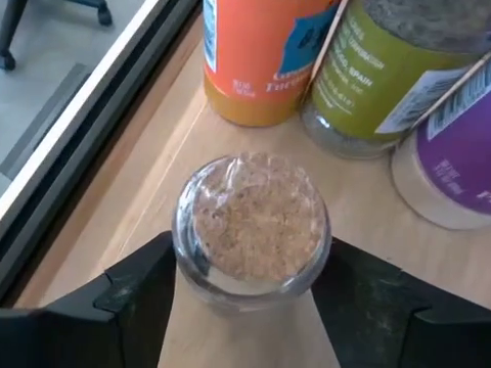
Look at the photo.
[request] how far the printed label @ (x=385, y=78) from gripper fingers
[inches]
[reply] 2.8 inches.
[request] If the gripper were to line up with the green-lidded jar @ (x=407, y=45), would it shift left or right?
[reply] Right.
